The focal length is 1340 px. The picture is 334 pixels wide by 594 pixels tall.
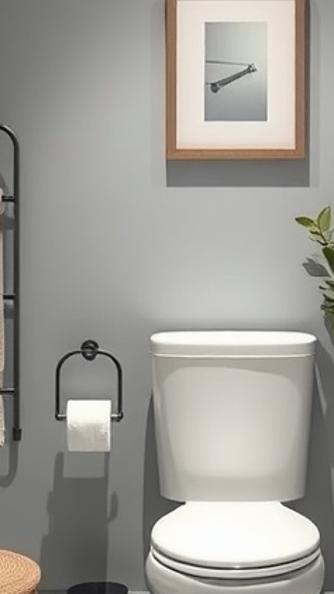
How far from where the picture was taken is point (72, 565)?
3486 millimetres

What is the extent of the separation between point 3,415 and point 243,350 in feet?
2.11

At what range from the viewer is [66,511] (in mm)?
3474

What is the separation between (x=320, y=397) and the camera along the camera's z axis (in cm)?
342

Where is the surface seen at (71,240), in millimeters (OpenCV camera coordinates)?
(-242, -143, 3401)

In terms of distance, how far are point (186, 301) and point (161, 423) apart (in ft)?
1.08

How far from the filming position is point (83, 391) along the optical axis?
3.43m

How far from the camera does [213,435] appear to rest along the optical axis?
324 centimetres

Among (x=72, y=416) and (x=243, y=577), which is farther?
(x=72, y=416)

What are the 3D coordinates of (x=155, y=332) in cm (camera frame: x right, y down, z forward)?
(-3, 9, 341)

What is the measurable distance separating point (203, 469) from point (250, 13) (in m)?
1.13

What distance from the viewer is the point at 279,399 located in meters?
3.24

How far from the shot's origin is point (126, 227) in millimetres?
3398

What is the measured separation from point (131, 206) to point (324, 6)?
0.70 metres

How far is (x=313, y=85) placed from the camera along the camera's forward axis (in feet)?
11.0

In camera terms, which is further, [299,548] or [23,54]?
[23,54]

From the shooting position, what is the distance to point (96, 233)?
3.40 metres

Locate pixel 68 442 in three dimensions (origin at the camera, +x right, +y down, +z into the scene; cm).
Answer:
(-24, 35, 326)

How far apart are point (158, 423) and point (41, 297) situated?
1.46 feet

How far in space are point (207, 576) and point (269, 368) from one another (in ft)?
2.10

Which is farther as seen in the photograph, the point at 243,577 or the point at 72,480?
the point at 72,480
